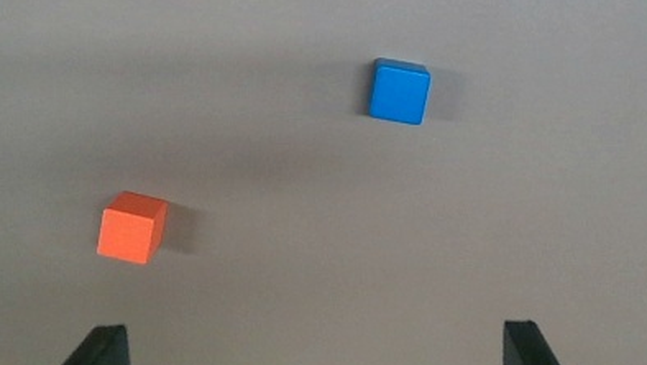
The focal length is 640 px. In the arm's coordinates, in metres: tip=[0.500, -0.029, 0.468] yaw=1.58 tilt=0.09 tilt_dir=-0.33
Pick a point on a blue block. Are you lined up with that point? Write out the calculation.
Blue block: at (399, 83)
Going straight down, the gripper lands at: (357, 63)
Offset right in the image ≈ 0.039 m
Offset up in the image ≈ -0.011 m
Image right, in the arm's axes = (cos(yaw), sin(yaw)) = (cos(1.58), sin(1.58)) = (-0.009, 1.000)
Image up, in the arm's axes = (-sin(yaw), cos(yaw)) = (-1.000, -0.009)
Move = offset right · image right + offset up · image up = 0.039 · (-0.009, 1.000) + (-0.011) · (-1.000, -0.009) = (0.011, 0.039) m
Target = tip + move = (0.500, -0.029) + (0.011, 0.039) = (0.511, 0.010) m
Length of the move = √(0.011² + 0.039²) = 0.041 m
Lined up (within 0.02 m)? 0.041 ≥ 0.02, so no
